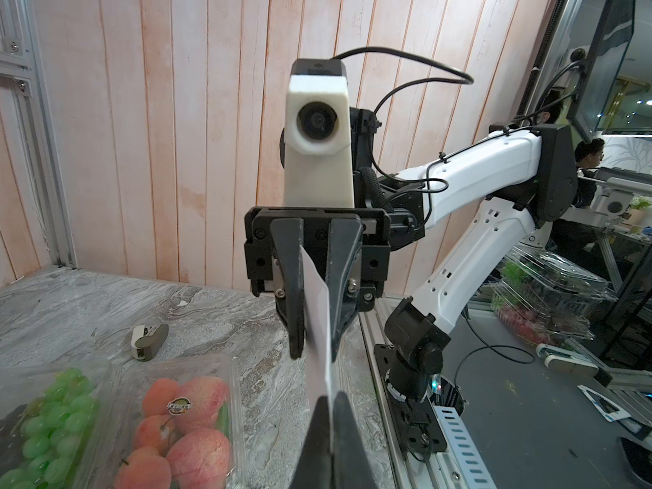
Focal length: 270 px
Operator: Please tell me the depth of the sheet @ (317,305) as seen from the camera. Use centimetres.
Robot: 11.7 centimetres, roughly.
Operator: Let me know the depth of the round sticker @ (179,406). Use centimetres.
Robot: Approximately 30.0 centimetres.
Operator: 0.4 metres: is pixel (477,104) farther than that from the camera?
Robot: yes
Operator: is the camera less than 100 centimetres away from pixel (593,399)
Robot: yes
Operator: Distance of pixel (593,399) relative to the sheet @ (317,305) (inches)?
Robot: 27.0 inches
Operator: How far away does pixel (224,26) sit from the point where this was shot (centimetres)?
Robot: That's 54.9 centimetres.
